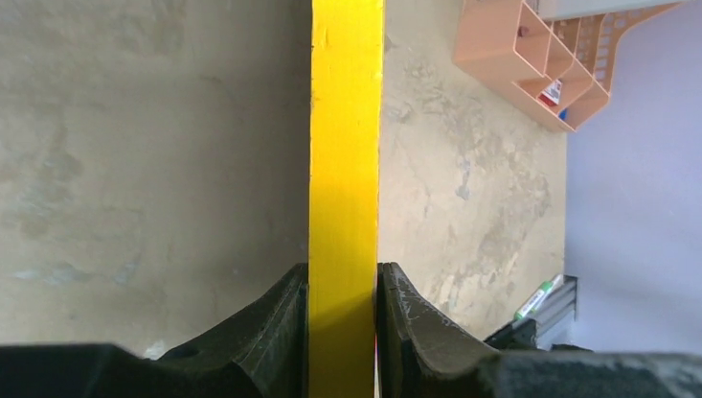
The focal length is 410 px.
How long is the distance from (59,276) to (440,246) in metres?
0.417

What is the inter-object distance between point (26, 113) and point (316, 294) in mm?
258

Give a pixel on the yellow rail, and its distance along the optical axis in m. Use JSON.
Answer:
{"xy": [346, 111], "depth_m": 0.112}

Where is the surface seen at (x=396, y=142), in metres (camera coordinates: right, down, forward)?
(0.053, -0.066, 0.481)

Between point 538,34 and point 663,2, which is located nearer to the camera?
point 663,2

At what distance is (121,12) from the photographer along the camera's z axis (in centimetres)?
29.4

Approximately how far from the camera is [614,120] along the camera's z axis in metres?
0.749

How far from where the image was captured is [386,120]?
1.533ft

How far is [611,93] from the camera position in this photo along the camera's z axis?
2.445 ft

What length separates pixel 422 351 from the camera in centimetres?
7.0

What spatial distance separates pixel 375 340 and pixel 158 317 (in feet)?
0.880

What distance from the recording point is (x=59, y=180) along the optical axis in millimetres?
279

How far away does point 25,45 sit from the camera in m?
0.263

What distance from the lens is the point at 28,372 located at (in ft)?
0.108

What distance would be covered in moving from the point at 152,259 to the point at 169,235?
2.2 centimetres

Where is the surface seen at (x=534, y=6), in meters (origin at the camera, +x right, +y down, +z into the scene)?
(0.237, -0.248, 0.516)

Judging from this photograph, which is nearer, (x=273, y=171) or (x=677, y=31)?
(x=273, y=171)

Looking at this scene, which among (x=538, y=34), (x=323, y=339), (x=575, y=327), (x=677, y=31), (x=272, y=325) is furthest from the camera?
(x=575, y=327)
